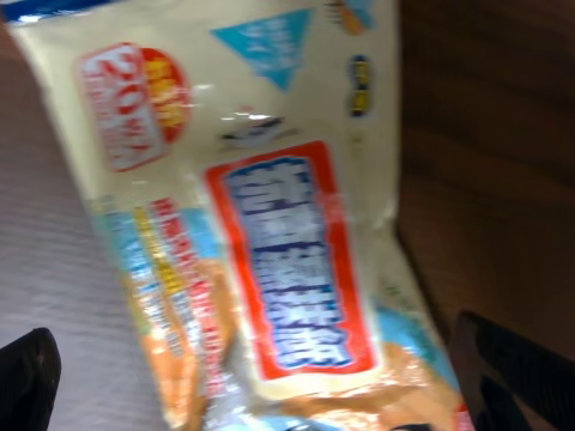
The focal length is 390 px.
fingertips—the packet distance? [mm] -> ~83 mm.
